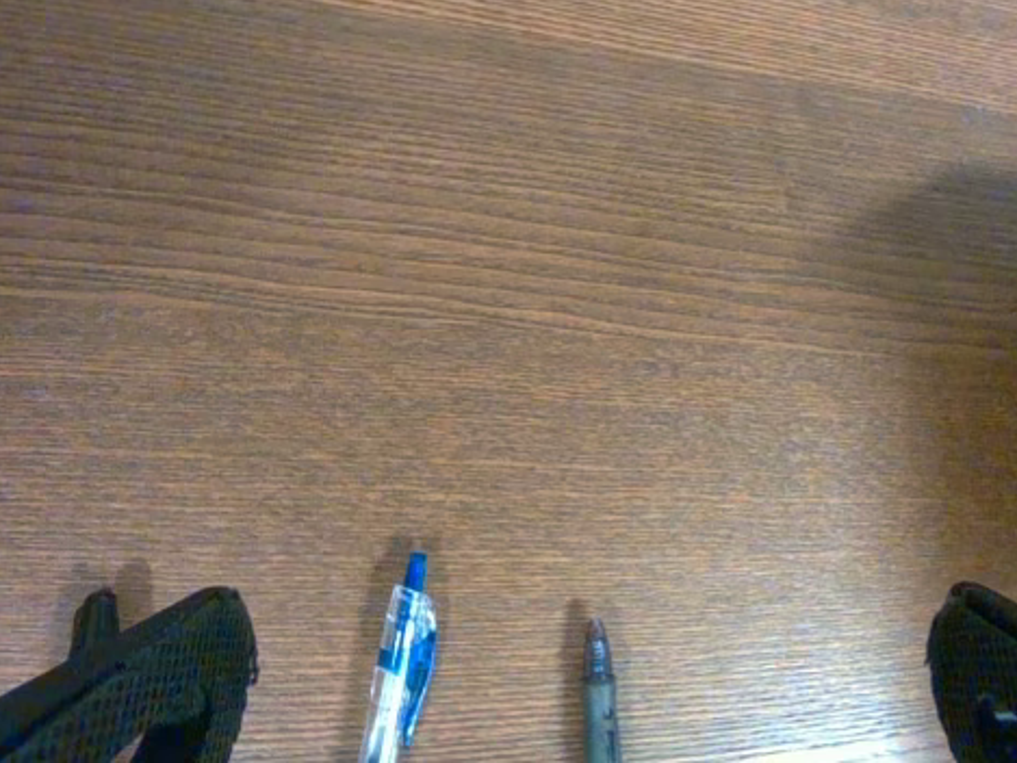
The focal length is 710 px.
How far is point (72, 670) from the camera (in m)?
0.07
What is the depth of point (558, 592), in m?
0.22
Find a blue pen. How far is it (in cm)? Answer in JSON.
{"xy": [406, 666], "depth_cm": 20.3}
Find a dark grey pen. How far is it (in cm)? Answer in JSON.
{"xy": [603, 722], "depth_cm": 21.5}
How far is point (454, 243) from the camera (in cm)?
23.0
